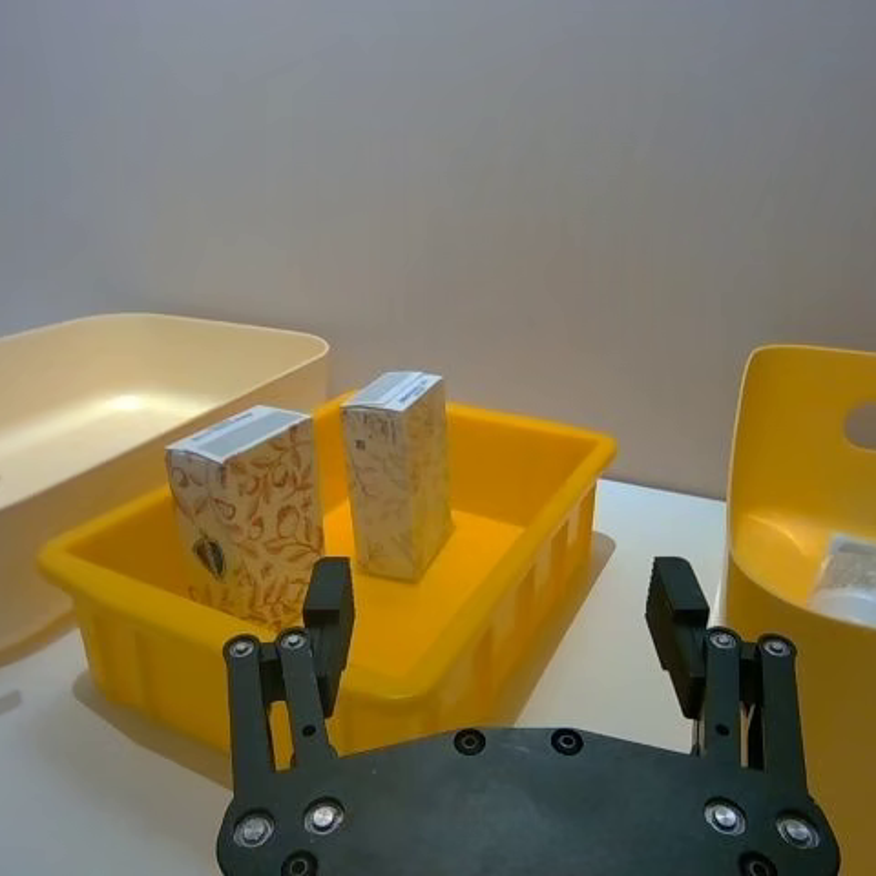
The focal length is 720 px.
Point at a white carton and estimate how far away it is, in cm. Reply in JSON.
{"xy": [393, 420], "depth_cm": 35.1}
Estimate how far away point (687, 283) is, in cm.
45.6
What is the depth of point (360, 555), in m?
0.39
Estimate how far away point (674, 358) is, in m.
0.48
